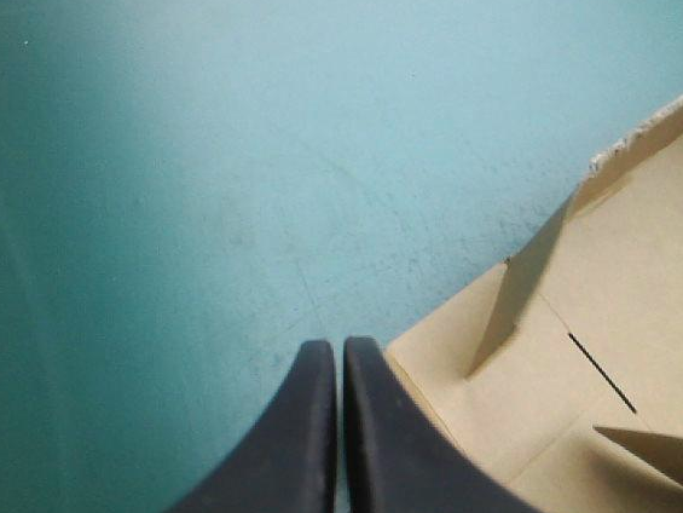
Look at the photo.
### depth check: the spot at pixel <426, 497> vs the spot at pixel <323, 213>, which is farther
The spot at pixel <323, 213> is the farther one.

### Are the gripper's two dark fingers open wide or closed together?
Closed, or nearly so

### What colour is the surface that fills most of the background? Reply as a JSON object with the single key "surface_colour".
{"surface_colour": "teal"}

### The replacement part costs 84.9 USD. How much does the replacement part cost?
The replacement part costs 84.9 USD.

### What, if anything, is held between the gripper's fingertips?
Nothing visible

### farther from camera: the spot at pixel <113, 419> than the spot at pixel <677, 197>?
No

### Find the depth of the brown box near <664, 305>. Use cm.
37.7 centimetres.

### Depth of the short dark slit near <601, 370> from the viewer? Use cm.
It's about 35.7 centimetres away.

